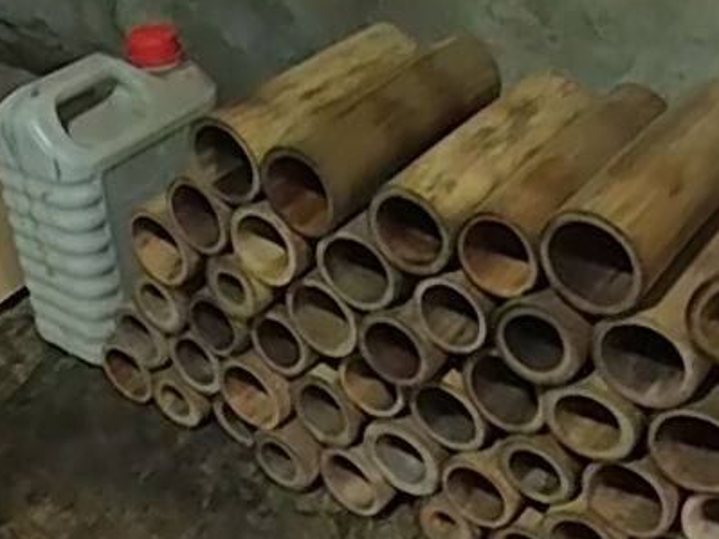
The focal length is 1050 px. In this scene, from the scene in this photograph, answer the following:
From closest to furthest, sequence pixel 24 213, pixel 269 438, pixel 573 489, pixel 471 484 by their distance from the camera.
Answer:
pixel 573 489, pixel 471 484, pixel 269 438, pixel 24 213

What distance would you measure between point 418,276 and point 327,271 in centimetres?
7.2

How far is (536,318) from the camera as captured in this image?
1.799ft

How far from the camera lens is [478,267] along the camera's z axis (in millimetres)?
559

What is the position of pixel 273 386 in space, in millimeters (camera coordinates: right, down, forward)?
(-60, 81, 720)

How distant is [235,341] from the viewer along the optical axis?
71.5 centimetres

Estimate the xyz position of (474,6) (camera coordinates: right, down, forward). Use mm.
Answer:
(108, -247, 986)

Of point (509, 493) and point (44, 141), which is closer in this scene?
point (509, 493)

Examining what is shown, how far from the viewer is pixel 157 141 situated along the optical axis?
0.813m

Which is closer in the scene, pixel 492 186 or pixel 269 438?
pixel 492 186

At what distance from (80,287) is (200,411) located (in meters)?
0.139

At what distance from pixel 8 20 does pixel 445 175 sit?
1037mm

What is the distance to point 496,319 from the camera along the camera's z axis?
0.564m

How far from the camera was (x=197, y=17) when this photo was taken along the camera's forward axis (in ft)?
3.977

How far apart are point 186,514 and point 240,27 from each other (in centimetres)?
62.8

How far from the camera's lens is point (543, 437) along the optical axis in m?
0.605

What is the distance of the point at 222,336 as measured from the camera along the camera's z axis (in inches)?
28.88

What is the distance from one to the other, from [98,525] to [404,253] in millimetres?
322

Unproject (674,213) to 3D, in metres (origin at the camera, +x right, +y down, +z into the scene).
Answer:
(0.155, -0.027, 0.515)

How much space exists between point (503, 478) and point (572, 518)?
4.7cm

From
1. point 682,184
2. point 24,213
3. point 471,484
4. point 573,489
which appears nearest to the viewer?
point 682,184

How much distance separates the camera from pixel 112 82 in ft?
2.677

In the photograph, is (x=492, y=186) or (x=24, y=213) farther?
(x=24, y=213)
